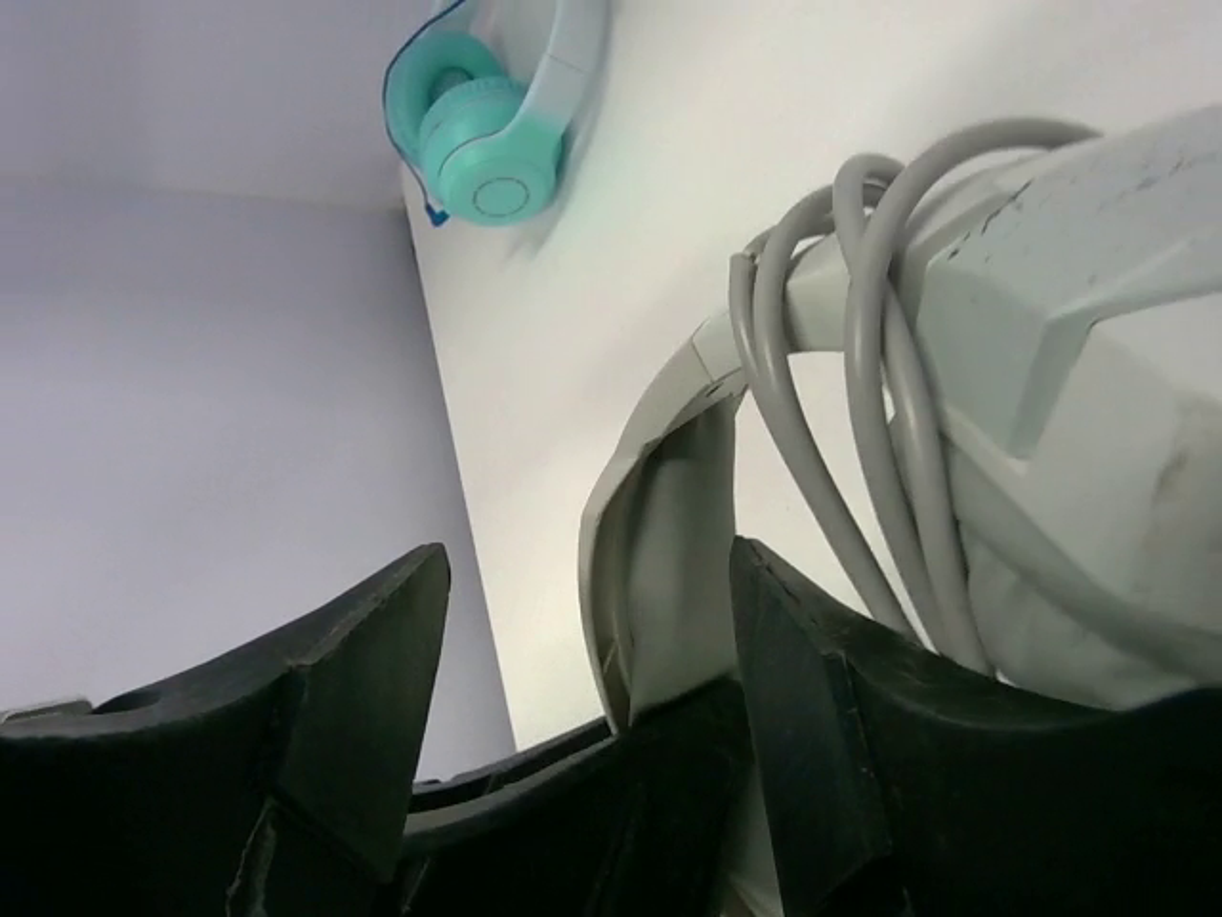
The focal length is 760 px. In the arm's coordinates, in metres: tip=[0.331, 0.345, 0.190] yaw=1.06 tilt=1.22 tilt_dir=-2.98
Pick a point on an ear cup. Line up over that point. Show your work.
Ear cup: at (440, 58)
Going straight down, the gripper lands at: (1052, 507)
Offset right in the image ≈ -0.347 m
Offset up in the image ≈ 0.263 m
Image right, in the arm's axes = (cos(yaw), sin(yaw)) = (cos(1.06), sin(1.06)) = (0.489, 0.872)
Image up, in the arm's axes = (-sin(yaw), cos(yaw)) = (-0.872, 0.489)
Move = offset right * image right + offset up * image up = -0.347 * (0.489, 0.872) + 0.263 * (-0.872, 0.489) = (-0.399, -0.174) m
New position = tip + move = (0.331, 0.345) + (-0.399, -0.174) = (-0.068, 0.171) m
Length of the move = sqrt((-0.399)^2 + (-0.174)^2) = 0.435 m
Lined up to begin with (within 0.02 m)? 0.435 >= 0.02, so no
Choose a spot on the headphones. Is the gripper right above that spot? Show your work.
Headphones: at (478, 134)
Going straight down, the gripper lands at: (1052, 507)
Offset right in the image ≈ -0.273 m
Offset up in the image ≈ 0.190 m
Image right, in the arm's axes = (cos(yaw), sin(yaw)) = (cos(1.06), sin(1.06)) = (0.489, 0.872)
Image up, in the arm's axes = (-sin(yaw), cos(yaw)) = (-0.872, 0.489)
Move = offset right * image right + offset up * image up = -0.273 * (0.489, 0.872) + 0.190 * (-0.872, 0.489) = (-0.299, -0.145) m
New position = tip + move = (0.331, 0.345) + (-0.299, -0.145) = (0.032, 0.200) m
Length of the move = sqrt((-0.299)^2 + (-0.145)^2) = 0.332 m
Lined up (within 0.02 m)? 0.332 >= 0.02, so no
